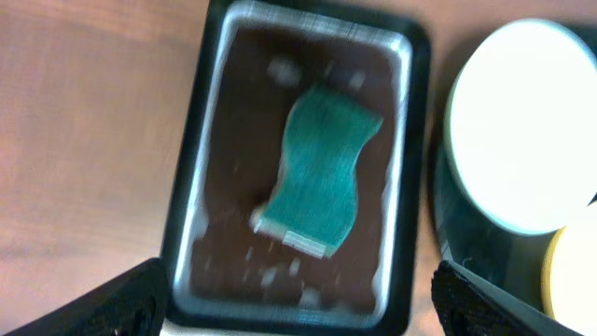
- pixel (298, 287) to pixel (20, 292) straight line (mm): 217
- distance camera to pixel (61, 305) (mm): 235
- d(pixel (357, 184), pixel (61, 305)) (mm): 260
